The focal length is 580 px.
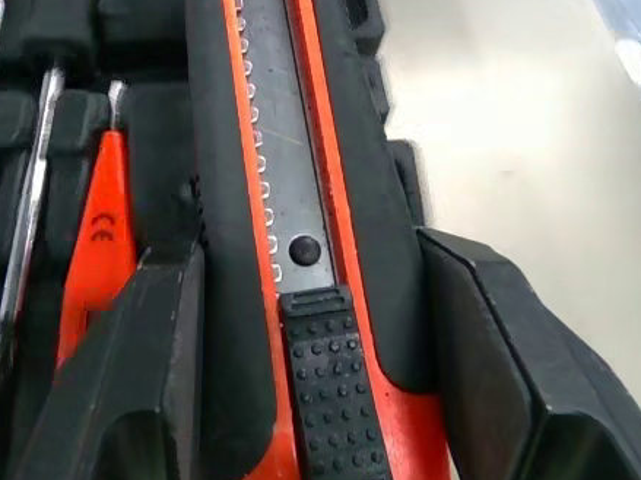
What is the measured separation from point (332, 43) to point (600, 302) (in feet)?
0.317

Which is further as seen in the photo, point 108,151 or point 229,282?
point 108,151

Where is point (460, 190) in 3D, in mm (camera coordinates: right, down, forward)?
(39, -14, 165)

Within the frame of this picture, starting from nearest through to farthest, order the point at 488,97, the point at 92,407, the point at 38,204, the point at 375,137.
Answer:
the point at 92,407
the point at 375,137
the point at 38,204
the point at 488,97

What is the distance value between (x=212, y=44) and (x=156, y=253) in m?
0.053

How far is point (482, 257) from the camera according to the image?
0.284ft

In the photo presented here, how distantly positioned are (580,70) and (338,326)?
14.6 cm

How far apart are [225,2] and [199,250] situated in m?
0.062

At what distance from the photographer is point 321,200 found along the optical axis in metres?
0.107

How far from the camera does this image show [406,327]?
0.094 m

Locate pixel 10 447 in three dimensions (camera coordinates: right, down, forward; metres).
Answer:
(-0.068, 0.046, 0.121)

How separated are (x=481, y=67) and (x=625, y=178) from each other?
54 mm

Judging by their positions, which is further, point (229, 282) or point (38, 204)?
point (38, 204)

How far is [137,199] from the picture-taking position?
140 millimetres

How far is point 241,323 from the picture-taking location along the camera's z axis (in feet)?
0.304

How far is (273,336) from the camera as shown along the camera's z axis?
0.093 metres

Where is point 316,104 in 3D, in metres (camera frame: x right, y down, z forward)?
(-0.001, -0.026, 0.112)

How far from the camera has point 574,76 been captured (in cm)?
19.1

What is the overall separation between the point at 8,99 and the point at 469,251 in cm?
12.7

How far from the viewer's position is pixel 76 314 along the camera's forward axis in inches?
4.99

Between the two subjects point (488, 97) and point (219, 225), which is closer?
point (219, 225)

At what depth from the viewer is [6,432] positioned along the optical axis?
4.85 inches

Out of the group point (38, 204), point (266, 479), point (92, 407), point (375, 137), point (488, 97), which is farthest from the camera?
point (488, 97)
